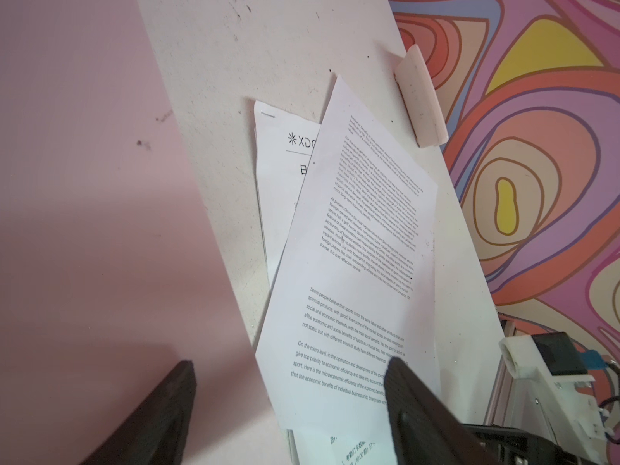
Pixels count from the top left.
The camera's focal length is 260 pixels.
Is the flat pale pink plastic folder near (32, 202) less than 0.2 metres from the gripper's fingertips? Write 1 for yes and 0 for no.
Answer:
1
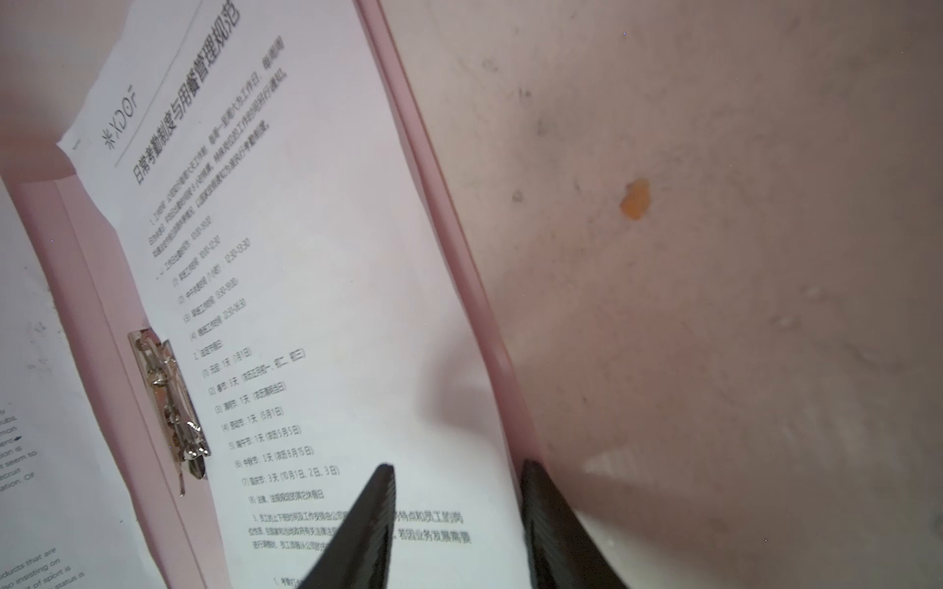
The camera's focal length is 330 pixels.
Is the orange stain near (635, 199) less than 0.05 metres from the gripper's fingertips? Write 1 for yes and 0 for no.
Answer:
0
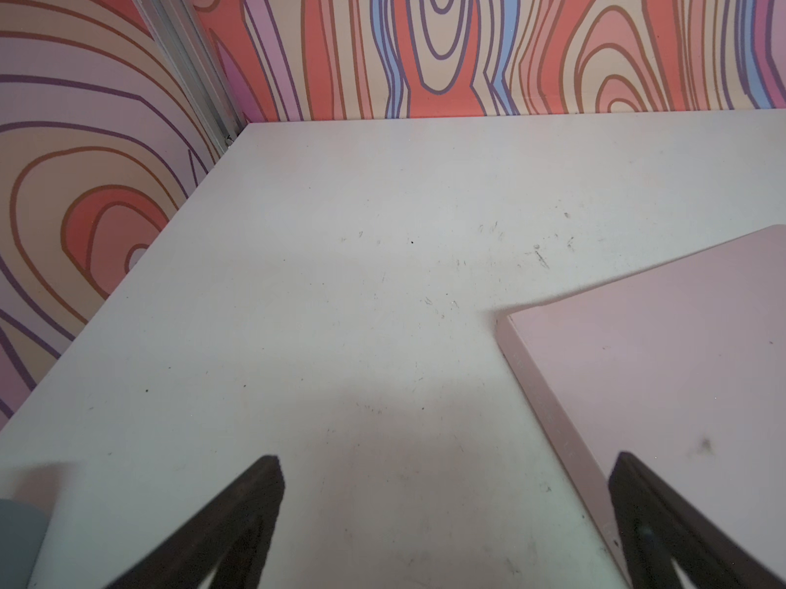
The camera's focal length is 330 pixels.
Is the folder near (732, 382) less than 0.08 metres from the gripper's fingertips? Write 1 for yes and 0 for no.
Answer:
0
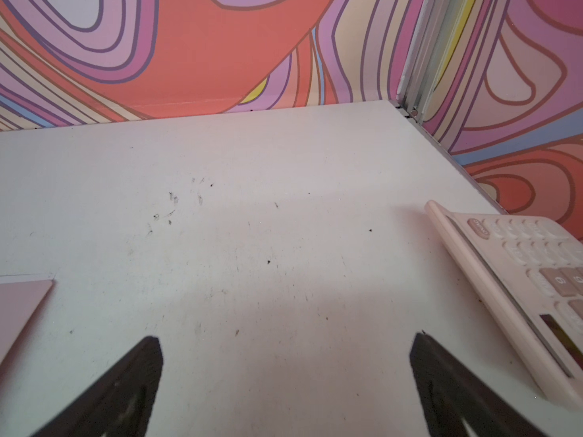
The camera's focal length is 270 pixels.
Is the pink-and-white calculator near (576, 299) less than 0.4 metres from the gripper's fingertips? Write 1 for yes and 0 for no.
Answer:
1
